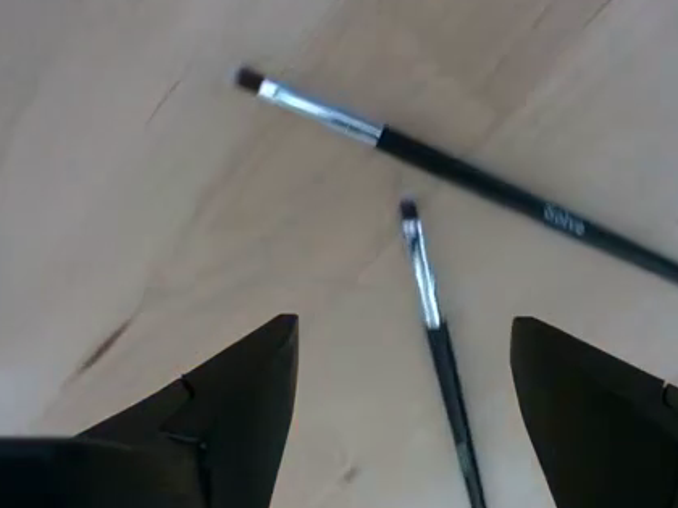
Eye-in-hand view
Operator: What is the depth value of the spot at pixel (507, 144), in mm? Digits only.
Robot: 133
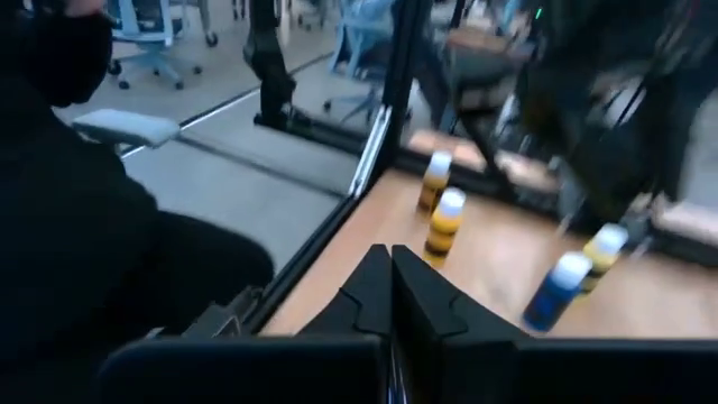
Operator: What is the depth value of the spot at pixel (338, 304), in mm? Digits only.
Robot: 69
